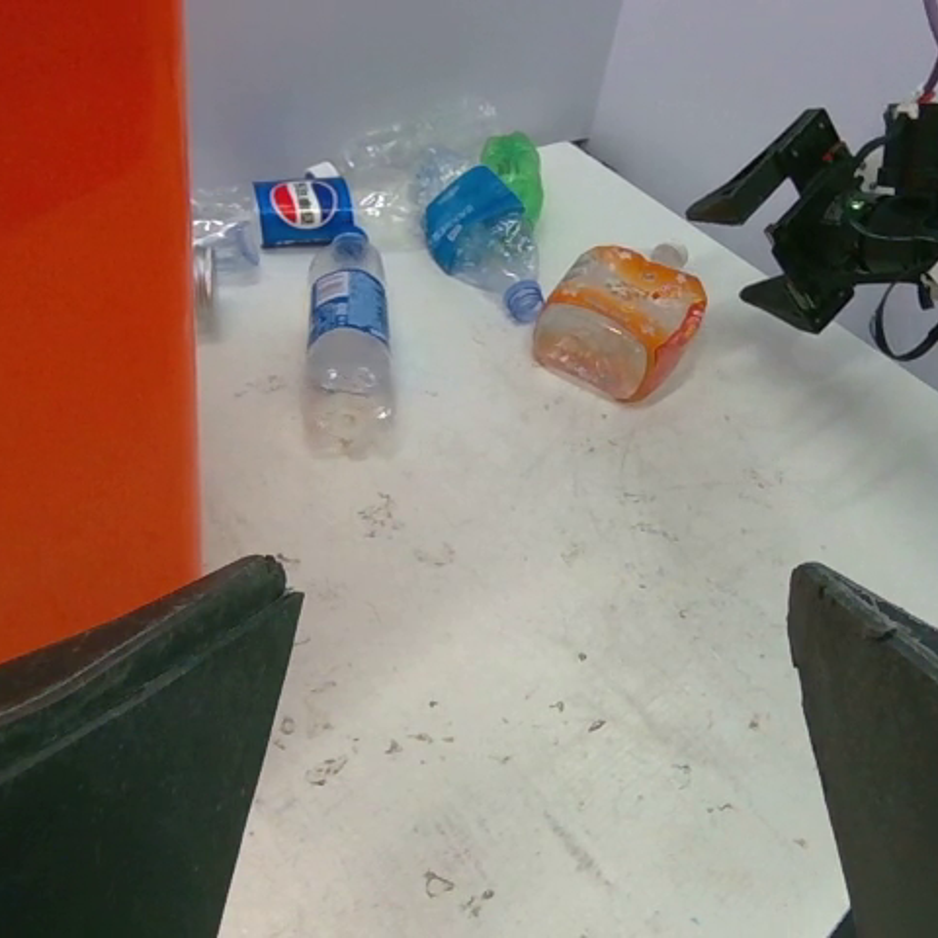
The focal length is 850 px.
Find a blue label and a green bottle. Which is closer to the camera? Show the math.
Blue label: at (479, 200), depth ≈ 74.1 cm
Green bottle: at (509, 151), depth ≈ 81.6 cm
Compare the depths: 74.1 < 81.6
Closer: blue label
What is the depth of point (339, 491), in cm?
55.6
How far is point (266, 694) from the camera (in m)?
0.136
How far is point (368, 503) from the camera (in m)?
0.554
